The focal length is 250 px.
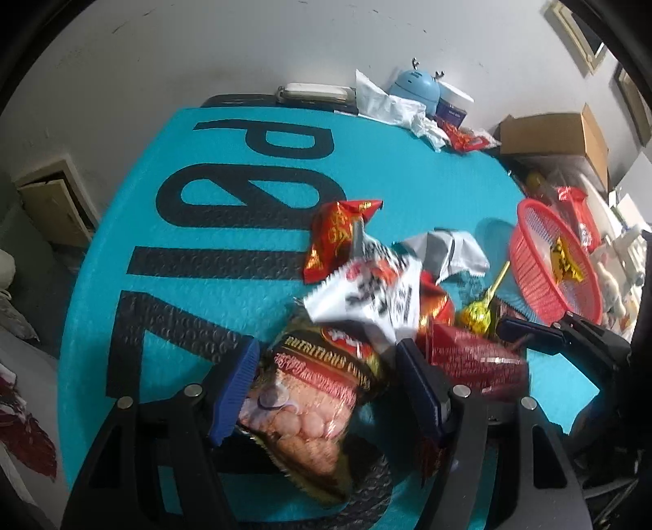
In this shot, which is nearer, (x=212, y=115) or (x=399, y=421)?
(x=399, y=421)

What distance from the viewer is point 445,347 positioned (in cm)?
10.9

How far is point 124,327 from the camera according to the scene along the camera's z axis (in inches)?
4.75

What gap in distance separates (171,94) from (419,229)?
1.606 ft

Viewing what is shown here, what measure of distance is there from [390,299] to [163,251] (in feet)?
0.52

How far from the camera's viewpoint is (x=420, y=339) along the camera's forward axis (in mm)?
119

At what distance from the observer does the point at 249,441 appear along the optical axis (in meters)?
0.11

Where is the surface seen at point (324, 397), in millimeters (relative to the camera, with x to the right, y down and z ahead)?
(0, 49, 92)

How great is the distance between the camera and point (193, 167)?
204 millimetres

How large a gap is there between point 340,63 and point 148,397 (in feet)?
1.65

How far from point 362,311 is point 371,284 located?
0.65 inches

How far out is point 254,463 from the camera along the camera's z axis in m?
0.10

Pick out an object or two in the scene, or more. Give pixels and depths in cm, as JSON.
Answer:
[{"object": "nut bag", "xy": [309, 408], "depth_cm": 8.8}]

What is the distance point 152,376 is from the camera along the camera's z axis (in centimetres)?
11.4

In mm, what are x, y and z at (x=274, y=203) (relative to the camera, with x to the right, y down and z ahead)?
(-42, -61, 200)

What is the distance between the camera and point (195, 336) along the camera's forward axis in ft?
0.44

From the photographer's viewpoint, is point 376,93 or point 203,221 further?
point 376,93

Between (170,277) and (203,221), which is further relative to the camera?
(203,221)
